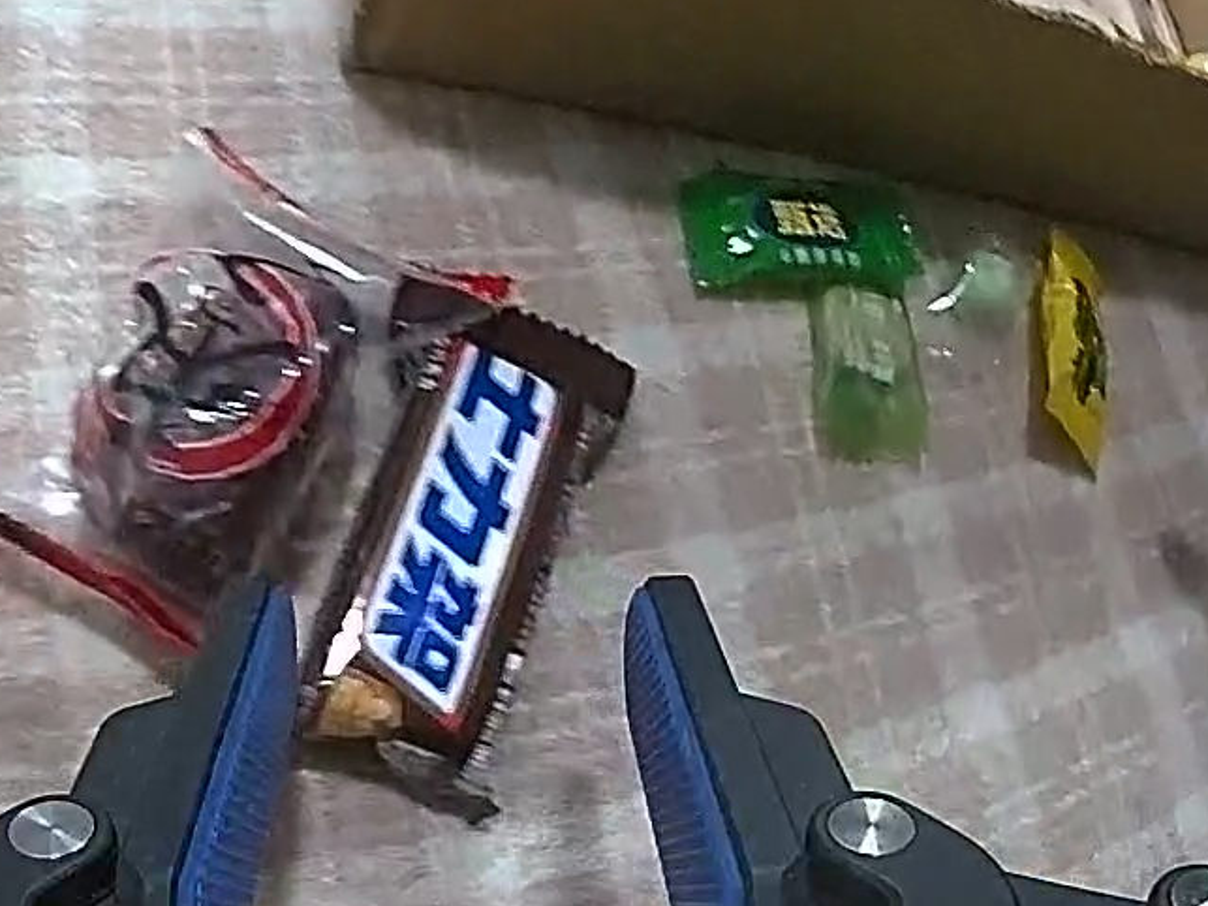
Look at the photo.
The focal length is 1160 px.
- grip width for the brown chocolate bar located at (414, 643): 2.7 cm
- the green packet located at (748, 228) or the brown chocolate bar located at (414, 643) farther away: the green packet
- Euclidean the green packet located at (748, 228)–the brown chocolate bar located at (414, 643): 10.4 cm
